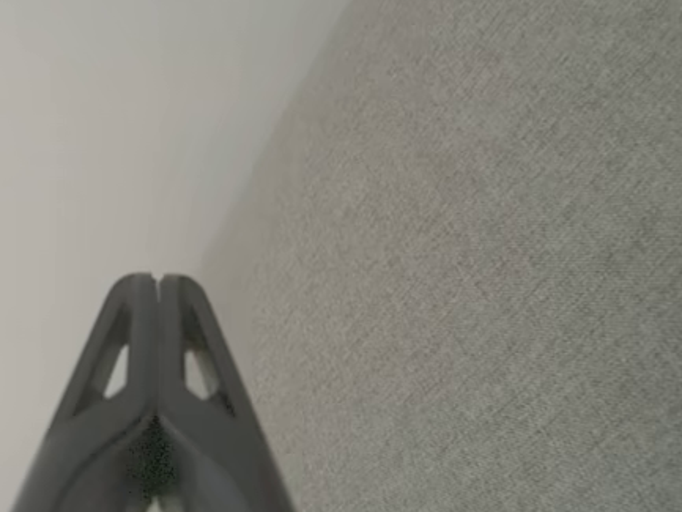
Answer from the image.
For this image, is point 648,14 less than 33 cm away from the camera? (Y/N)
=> Y
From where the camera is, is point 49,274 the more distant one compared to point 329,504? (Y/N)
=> Y
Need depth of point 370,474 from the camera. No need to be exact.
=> Point 370,474 sits about 26 cm away.
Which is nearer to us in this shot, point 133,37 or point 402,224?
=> The closer one is point 402,224.
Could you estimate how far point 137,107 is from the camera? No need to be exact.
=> 54 cm from the camera.
